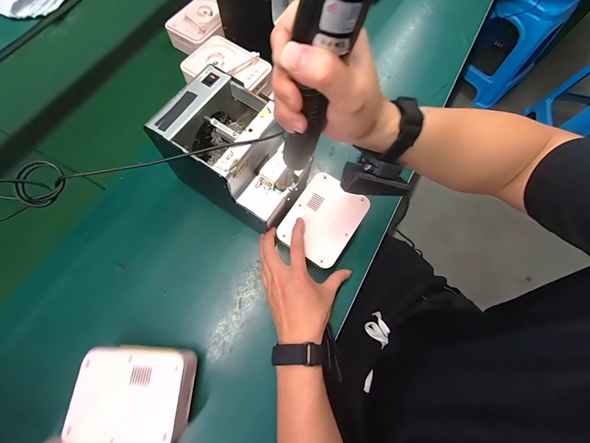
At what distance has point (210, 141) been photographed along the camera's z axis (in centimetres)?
39.1

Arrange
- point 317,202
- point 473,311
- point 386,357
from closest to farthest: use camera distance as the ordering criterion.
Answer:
point 317,202 → point 386,357 → point 473,311

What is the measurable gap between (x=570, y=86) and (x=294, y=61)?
1788mm

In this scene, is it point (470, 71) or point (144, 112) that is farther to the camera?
point (470, 71)

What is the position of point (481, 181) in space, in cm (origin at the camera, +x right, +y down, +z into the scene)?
(22.5, -4.8, 32.4)

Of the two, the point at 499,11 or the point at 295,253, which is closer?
the point at 295,253

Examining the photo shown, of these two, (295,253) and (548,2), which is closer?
(295,253)

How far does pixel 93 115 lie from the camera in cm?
53.0

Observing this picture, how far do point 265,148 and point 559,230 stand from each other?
0.35 m

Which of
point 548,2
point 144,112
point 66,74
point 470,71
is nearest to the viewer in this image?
point 144,112

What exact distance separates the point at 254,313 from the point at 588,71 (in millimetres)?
1748

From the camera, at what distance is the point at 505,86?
140.8 centimetres

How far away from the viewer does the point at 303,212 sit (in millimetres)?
410

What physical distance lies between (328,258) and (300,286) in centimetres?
7.1

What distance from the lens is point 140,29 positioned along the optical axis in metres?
0.54

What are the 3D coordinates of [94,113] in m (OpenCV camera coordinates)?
(-0.395, -0.213, 0.531)

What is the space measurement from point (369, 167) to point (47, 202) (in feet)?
1.17

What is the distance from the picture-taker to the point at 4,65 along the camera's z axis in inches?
21.77

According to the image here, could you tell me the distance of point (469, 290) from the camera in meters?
1.23

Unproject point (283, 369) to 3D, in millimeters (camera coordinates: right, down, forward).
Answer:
(-14, 181, 328)

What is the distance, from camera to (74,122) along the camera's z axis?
51.8cm

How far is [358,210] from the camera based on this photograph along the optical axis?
1.316 feet

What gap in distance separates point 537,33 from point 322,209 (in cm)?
149.5
